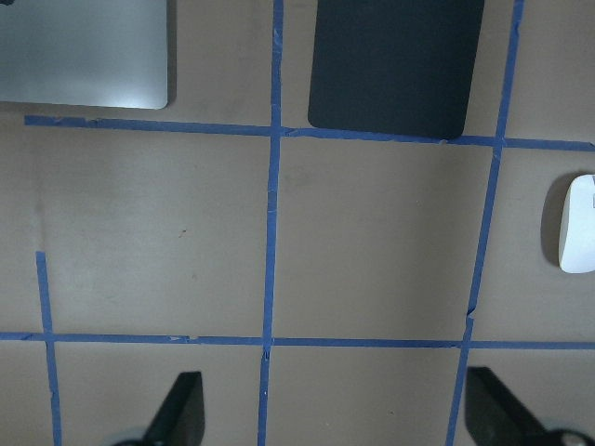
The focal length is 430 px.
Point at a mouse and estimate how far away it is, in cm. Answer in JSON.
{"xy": [578, 224], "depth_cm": 46.7}
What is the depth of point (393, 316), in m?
0.506
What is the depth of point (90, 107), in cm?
43.1
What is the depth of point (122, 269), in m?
0.474
